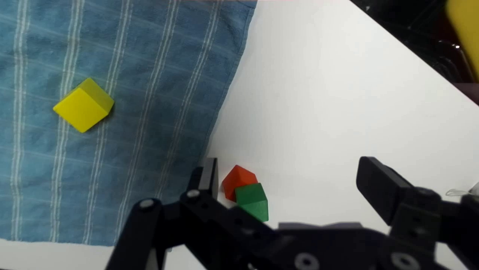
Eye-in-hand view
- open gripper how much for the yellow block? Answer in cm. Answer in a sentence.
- The span of the yellow block from edge to edge is 6.6 cm.
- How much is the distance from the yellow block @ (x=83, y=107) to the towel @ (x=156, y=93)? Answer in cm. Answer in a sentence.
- The vector from the yellow block to the towel has a length of 10.4 cm.
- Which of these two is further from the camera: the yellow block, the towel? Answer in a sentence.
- Ranking the yellow block and the towel by depth, the farther comes out as the towel.
